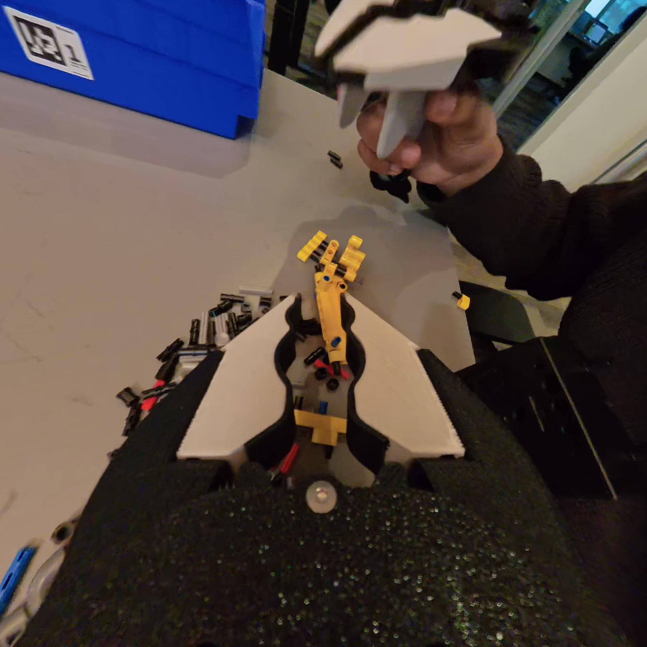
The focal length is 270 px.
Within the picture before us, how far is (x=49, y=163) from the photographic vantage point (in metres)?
0.191

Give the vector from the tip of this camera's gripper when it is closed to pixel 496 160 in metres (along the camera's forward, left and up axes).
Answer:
(0.079, -0.147, 0.124)

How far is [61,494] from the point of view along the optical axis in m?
0.119

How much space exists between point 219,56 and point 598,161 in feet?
10.343

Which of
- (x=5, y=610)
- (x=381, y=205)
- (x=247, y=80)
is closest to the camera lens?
(x=5, y=610)

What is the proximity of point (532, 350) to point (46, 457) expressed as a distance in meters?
0.217

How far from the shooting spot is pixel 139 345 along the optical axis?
156 mm

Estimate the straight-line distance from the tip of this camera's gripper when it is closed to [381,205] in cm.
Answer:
20.2

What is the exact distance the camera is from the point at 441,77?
12.2 centimetres

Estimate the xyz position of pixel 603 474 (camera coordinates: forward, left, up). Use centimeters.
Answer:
(8.8, -9.1, -4.9)

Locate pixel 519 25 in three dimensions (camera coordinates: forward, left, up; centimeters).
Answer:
(14.3, -10.3, 15.6)

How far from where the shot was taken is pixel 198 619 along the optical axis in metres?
0.038

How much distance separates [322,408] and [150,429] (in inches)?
4.30

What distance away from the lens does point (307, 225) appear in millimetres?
250

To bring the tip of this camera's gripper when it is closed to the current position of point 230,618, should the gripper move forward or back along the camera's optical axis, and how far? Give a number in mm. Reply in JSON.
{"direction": "back", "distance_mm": 114}

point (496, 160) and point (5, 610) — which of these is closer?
point (5, 610)

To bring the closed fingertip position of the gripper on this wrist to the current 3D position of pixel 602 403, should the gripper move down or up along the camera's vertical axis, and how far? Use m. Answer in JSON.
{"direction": "down", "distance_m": 0.045}

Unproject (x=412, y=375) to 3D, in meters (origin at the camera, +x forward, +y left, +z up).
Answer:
(0.085, -0.028, -0.016)

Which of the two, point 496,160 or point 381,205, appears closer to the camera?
point 496,160

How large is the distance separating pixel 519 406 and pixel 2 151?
342 mm

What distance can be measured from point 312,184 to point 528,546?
11.74 inches

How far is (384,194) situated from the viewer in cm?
31.6

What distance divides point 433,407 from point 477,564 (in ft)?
0.115

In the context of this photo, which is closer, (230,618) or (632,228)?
(230,618)

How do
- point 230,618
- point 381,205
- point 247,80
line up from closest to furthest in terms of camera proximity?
point 230,618, point 247,80, point 381,205

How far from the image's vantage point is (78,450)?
12.7cm

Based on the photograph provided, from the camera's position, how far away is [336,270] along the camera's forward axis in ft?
0.675
